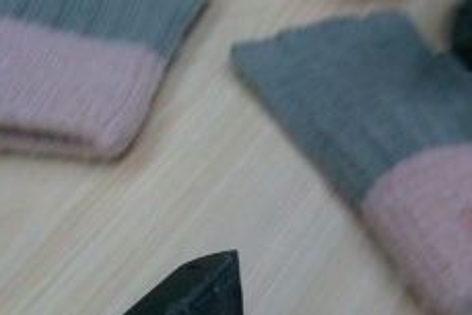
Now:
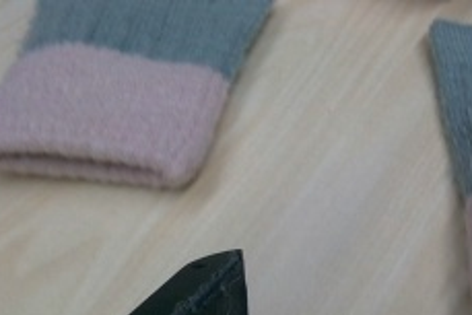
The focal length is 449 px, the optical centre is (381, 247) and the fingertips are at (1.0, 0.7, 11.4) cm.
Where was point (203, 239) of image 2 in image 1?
[135, 208]
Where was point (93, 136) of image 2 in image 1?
[20, 105]
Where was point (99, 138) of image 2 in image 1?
[26, 107]
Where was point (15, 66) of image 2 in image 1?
out of view
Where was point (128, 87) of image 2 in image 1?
[59, 60]
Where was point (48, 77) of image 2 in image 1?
out of view
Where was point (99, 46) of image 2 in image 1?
[30, 22]
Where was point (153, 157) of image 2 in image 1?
[83, 126]
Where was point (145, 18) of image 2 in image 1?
out of view
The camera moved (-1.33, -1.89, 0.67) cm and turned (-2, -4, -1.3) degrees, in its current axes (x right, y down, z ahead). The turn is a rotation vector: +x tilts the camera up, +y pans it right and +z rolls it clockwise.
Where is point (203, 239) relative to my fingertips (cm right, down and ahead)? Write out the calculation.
Match in image 1: (135, 208)
Lens distortion: small
Corrected for the turn = (135, 208) rotated by (2, 4, 1.3) degrees = (175, 189)
Disparity in y = 189 - 239 = -50 px
Pixels from centre = 189 - 247 = -58 px
Depth = (focal length · move down - pixels from centre · move ahead) / disparity = (449 · (-1.89) - (-58) · 0.67) / (-50) = (-848.61 - (-38.86)) / (-50) = -809.75 / (-50) = 16.2 cm
Right of the camera = (x - centre x) · depth / focal length = (203 - 381) · 16.2 / 449 = -6.4 cm
Down from the camera = (y - centre y) · depth / focal length = (239 - 247) · 16.2 / 449 = -0.3 cm
From the fingertips = (right, down, depth) - fingertips = (-6.4, -0.3, 16.2) - (1.0, 0.7, 11.4) = (-7.4, -1.0, 4.8) cm
Between the fingers? no
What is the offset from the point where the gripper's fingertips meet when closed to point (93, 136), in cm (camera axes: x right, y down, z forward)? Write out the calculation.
Match in image 1: (20, 105)
Lens distortion: small
Corrected for the turn = (20, 105) rotated by (2, 4, 1.3) degrees = (68, 88)
Disparity in y = 88 - 136 = -48 px
Pixels from centre = 88 - 247 = -159 px
Depth = (focal length · move down - pixels from centre · move ahead) / disparity = (449 · (-1.89) - (-159) · 0.67) / (-48) = (-848.61 - (-106.53)) / (-48) = -742.08 / (-48) = 15.5 cm
Right of the camera = (x - centre x) · depth / focal length = (93 - 381) · 15.5 / 449 = -9.9 cm
Down from the camera = (y - centre y) · depth / focal length = (136 - 247) · 15.5 / 449 = -3.8 cm
From the fingertips = (right, down, depth) - fingertips = (-9.9, -3.8, 15.5) - (1.0, 0.7, 11.4) = (-10.9, -4.5, 4.1) cm
Between the fingers? no
